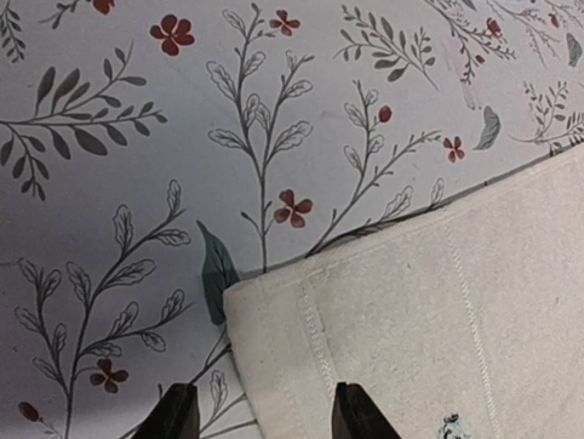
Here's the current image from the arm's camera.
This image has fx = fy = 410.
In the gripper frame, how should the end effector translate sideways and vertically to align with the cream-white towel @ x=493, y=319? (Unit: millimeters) To center the cream-white towel @ x=493, y=319 on the tool axis, the gripper moves 106mm to the right and 38mm down.
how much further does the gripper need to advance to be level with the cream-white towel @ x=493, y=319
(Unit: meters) Close to 0.063m.
